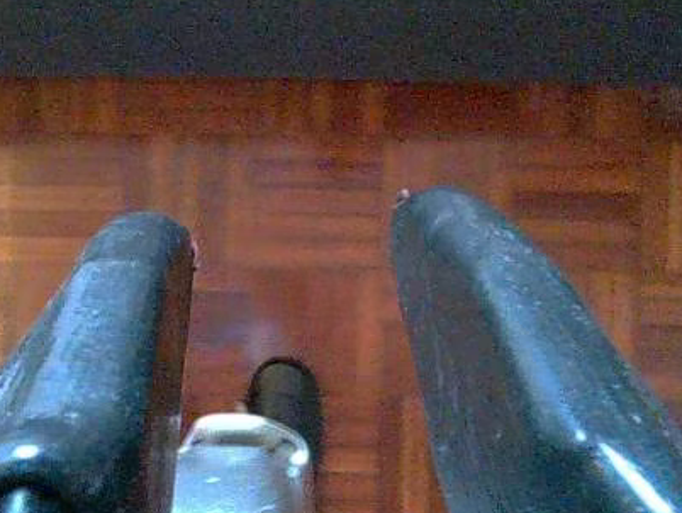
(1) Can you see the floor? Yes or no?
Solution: yes
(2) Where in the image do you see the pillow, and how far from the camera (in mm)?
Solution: The camera can't see the pillow from here.
